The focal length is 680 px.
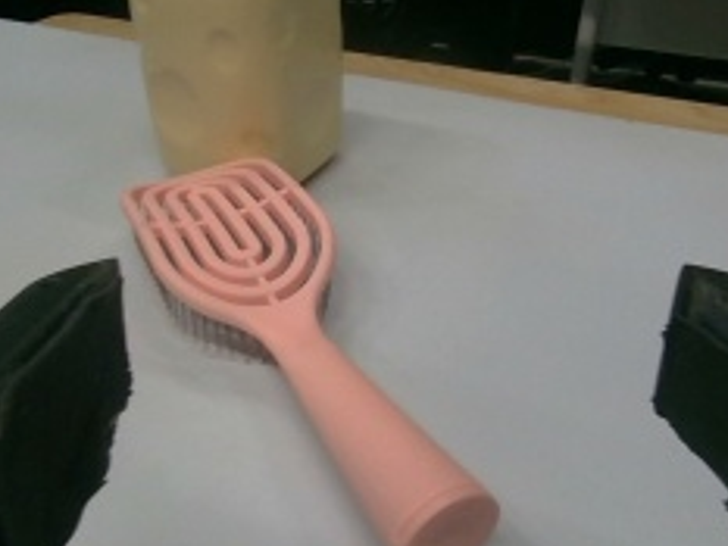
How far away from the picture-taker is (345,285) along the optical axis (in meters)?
0.30

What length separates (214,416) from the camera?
0.24 metres

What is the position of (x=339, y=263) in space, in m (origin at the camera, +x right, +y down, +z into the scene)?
(-0.012, -0.004, 0.309)

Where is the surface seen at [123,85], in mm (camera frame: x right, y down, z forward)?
(-178, -139, 489)

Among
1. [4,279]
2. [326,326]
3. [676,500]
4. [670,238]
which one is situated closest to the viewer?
[676,500]

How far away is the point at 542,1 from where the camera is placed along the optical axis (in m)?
1.66

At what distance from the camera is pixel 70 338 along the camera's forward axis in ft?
0.25

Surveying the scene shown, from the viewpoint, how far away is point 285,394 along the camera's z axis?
24.5 cm

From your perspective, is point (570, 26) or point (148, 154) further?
point (570, 26)

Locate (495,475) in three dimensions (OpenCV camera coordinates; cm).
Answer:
(4.1, 6.4, 21.7)

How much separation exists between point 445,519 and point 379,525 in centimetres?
1.8

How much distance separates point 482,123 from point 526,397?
23.1 centimetres

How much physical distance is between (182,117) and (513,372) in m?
0.20

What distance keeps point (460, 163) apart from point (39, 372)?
0.34 metres

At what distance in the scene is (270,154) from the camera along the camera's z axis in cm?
32.7

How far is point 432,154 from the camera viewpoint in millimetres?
395

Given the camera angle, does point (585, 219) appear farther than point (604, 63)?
No

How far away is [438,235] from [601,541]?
0.16 metres

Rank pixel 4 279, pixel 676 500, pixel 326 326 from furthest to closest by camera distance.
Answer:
pixel 4 279
pixel 326 326
pixel 676 500

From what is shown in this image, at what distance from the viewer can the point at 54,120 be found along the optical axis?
0.44 meters

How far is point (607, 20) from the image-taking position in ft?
5.38

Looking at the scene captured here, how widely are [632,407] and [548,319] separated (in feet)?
0.16

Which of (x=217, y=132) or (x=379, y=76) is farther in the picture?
(x=379, y=76)
